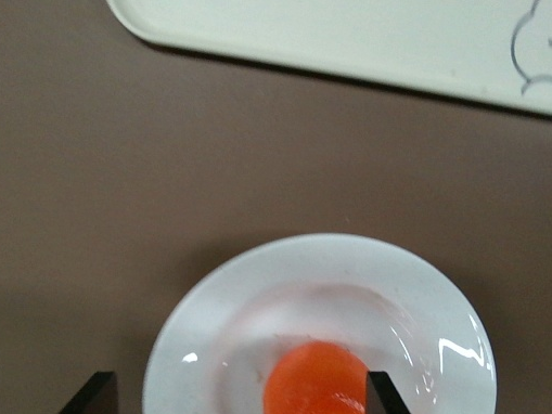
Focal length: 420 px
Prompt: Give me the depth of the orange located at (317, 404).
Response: 23.3 cm

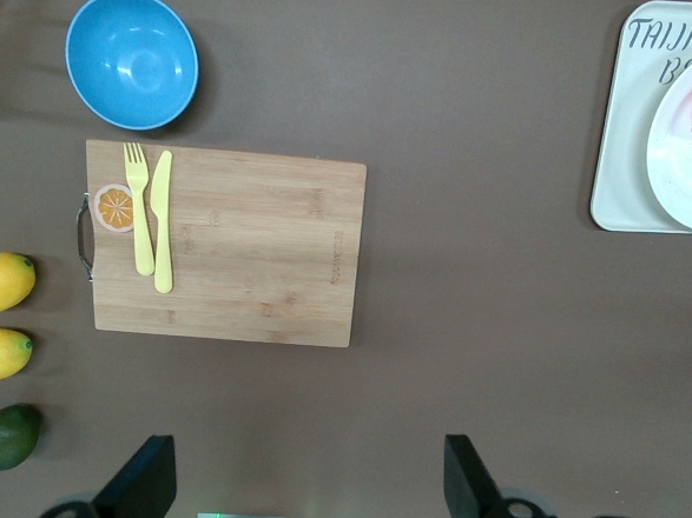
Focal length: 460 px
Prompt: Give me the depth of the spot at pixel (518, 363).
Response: 63.6 cm

